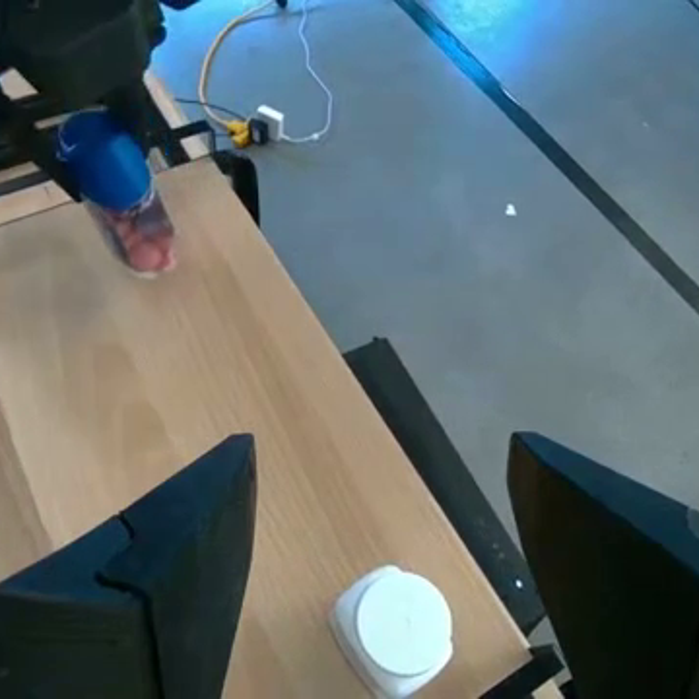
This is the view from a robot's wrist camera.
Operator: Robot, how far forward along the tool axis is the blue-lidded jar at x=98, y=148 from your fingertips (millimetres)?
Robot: About 252 millimetres.
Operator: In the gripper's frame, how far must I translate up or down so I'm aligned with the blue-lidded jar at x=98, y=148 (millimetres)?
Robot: Shift 39 millimetres up.
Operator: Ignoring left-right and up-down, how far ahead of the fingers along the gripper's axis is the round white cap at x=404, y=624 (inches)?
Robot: Looks like 3.8 inches.
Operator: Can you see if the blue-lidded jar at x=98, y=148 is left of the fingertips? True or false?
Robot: true
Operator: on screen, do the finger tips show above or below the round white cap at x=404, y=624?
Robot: In the photo, the finger tips are above the round white cap at x=404, y=624.
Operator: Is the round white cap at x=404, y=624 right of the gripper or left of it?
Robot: Right, that's it.
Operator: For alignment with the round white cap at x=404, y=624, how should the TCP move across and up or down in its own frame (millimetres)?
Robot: It's 18 millimetres right and 133 millimetres down in the gripper's frame.
